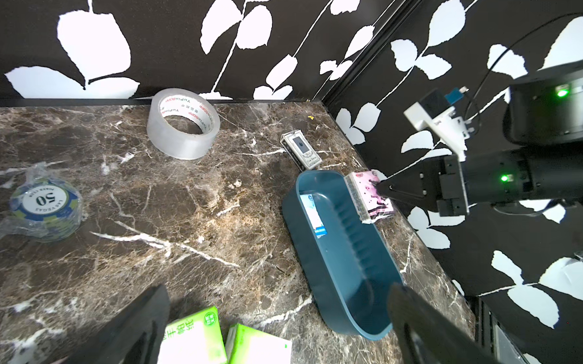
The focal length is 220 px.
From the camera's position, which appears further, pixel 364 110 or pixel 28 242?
pixel 364 110

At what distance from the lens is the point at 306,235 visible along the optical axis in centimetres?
33.5

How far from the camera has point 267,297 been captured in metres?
0.309

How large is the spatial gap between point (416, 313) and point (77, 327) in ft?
0.886

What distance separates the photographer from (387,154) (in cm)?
74.4

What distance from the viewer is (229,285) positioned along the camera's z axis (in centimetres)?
28.8

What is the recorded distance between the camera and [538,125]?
223 mm

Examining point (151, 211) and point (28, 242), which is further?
point (151, 211)

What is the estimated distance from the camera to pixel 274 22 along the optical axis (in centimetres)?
39.9

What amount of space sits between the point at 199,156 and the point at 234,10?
0.742 feet

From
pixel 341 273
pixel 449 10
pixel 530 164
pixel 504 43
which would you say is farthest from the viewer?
pixel 449 10

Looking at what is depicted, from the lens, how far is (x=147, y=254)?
0.819ft

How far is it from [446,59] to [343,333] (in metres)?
0.654

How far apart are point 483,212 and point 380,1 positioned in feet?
1.905

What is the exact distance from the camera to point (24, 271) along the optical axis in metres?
0.189

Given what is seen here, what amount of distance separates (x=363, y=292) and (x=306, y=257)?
0.152 meters

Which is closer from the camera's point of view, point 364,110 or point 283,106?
point 283,106

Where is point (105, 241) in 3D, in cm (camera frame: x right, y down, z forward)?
(-19.9, 6.0, 23.2)

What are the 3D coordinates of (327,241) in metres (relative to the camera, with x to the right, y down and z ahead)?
(0.067, 0.105, 0.427)

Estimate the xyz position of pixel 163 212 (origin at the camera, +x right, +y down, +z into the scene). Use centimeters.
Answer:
(-16.5, 3.6, 28.2)

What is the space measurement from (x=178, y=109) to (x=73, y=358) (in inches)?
14.26

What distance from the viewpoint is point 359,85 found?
733mm

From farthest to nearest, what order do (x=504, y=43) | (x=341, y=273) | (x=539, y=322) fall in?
(x=539, y=322)
(x=504, y=43)
(x=341, y=273)
